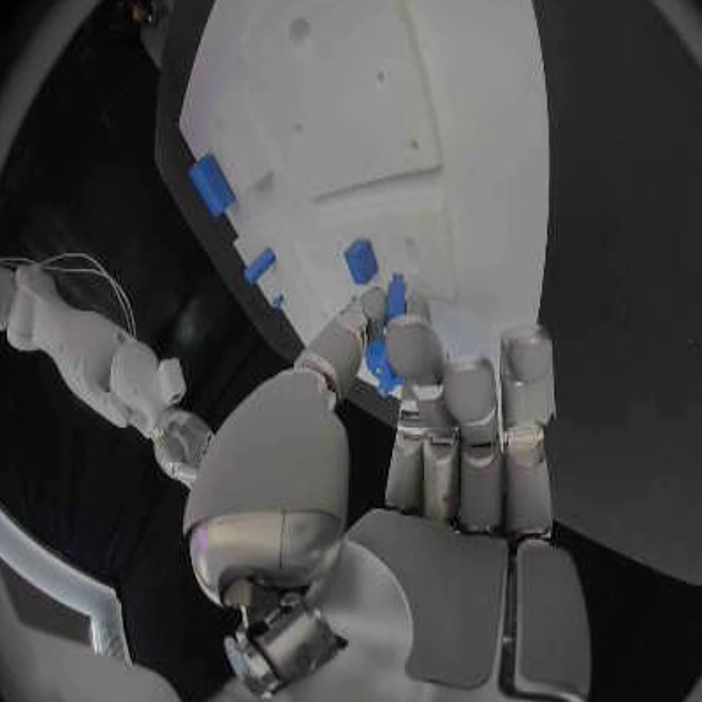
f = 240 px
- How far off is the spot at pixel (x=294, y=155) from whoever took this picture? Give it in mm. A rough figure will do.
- 160 millimetres
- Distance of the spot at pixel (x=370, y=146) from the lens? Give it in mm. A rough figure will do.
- 117 millimetres
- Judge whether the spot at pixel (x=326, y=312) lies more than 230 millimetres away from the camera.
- Yes
